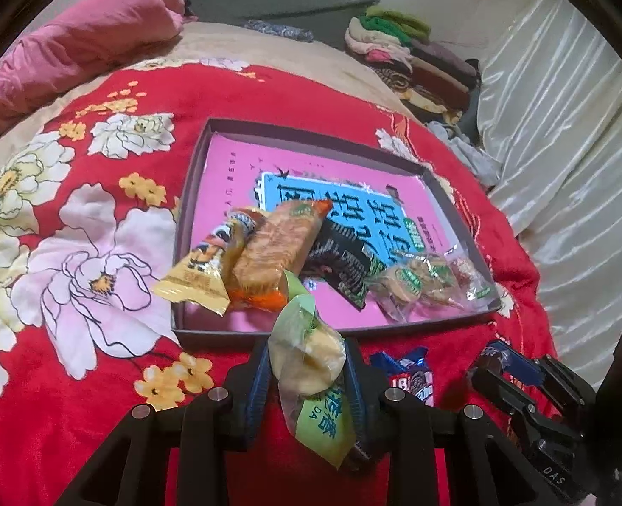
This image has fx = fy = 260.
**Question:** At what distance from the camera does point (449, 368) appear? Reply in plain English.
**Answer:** That's 19.3 centimetres.

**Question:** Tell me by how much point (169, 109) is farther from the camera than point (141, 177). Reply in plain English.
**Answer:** Something like 9.4 centimetres.

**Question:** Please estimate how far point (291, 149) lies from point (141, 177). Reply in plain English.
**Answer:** Around 17.1 centimetres.

